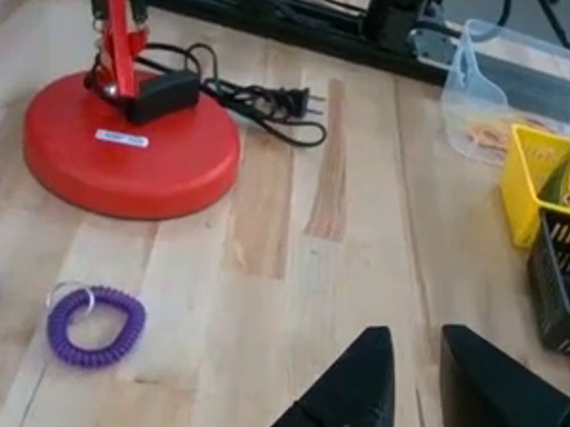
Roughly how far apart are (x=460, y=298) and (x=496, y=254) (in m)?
0.069

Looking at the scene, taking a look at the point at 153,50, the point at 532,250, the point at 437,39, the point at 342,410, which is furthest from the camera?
the point at 437,39

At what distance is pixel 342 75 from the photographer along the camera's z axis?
64.3 centimetres

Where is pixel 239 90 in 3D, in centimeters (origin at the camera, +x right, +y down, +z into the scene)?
(-3.7, -10.5, 55.5)

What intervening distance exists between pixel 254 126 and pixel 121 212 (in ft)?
0.521

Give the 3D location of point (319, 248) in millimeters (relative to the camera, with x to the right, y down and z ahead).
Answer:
(26, 26, 448)

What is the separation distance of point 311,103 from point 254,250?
20.8 centimetres

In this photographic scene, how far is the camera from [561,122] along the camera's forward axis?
0.686 metres

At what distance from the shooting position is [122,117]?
0.459m

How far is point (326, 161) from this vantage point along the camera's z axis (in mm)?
529

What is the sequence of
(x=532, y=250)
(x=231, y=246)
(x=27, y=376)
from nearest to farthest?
(x=27, y=376) < (x=231, y=246) < (x=532, y=250)

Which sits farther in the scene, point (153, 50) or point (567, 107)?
point (567, 107)

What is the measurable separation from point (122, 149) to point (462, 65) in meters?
0.348

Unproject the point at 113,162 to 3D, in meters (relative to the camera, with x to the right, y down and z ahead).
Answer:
(-0.110, -0.032, 0.429)

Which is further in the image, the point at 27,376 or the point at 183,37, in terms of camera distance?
the point at 183,37

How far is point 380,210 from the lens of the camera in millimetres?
495

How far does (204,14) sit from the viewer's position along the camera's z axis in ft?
2.128

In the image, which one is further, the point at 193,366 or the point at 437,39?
the point at 437,39

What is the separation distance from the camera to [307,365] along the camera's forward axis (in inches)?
14.63

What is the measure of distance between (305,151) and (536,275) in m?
0.214

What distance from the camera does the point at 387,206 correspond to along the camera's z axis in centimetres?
50.1

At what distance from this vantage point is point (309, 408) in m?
0.073

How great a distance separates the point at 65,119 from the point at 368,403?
41.4cm
